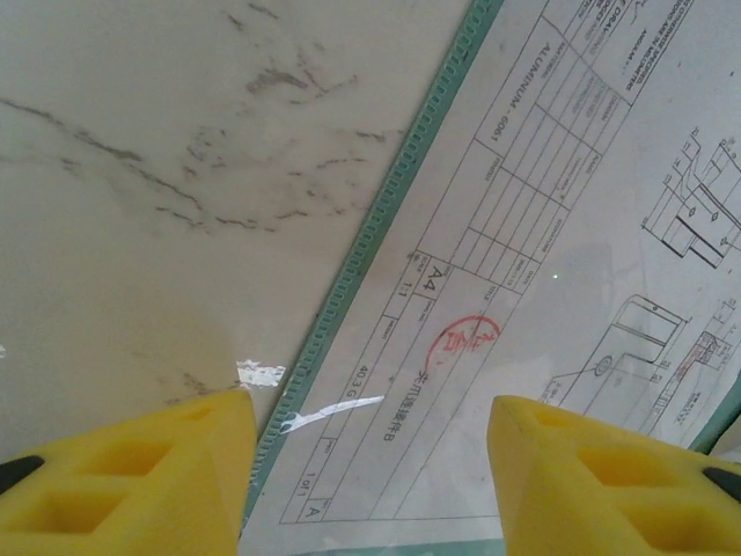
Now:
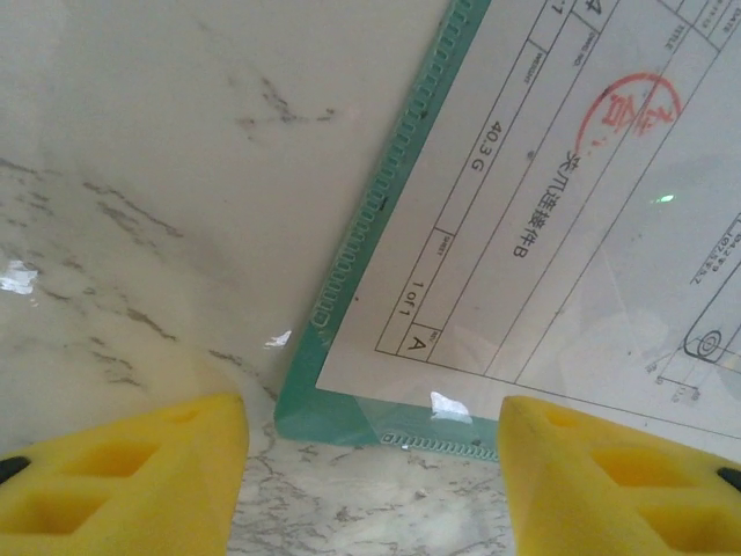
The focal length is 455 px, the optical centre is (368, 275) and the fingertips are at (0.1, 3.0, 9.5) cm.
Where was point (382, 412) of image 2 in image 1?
out of view
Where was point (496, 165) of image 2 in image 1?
[365, 390]
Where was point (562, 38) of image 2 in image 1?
[408, 308]
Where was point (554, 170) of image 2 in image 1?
[410, 384]
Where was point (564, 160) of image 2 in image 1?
[417, 376]
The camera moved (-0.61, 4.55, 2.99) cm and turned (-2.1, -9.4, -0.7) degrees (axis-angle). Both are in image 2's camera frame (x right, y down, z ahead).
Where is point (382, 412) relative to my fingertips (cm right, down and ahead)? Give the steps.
Same point in image 1: out of view, so can't triangulate
Depth: about 10.3 cm
Right of the camera = (x - centre x) * depth / focal length = (382 - 368) * 10.3 / 455 = 0.3 cm
Down from the camera = (y - centre y) * depth / focal length = (412 - 275) * 10.3 / 455 = 3.1 cm
Offset = (right, down, depth) - fingertips = (0.3, 3.1, 10.3) - (0.1, 3.0, 9.5) = (0.2, 0.1, 0.8) cm
Between the fingers? maybe
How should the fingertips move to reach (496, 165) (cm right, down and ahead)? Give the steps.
Same point in image 1: (365, 390)
Lens distortion: small
Corrected for the turn = (365, 390) rotated by (2.1, 9.4, 0.7) degrees = (439, 374)
Shift in y = 374 - 165 = 209 px
Pixels from centre = 374 - 275 = 99 px
Depth = (focal length * move down - pixels from centre * move ahead) / shift = (455 * 4.55 - 99 * 2.99) / 209 = (2070.25 - 296.01) / 209 = 1774.24 / 209 = 8.5 cm
Right of the camera = (x - centre x) * depth / focal length = (496 - 368) * 8.5 / 455 = 2.4 cm
Down from the camera = (y - centre y) * depth / focal length = (165 - 275) * 8.5 / 455 = -2.1 cm
Offset = (right, down, depth) - fingertips = (2.4, -2.1, 8.5) - (0.1, 3.0, 9.5) = (2.3, -5.1, -1.0) cm
Between the fingers? no
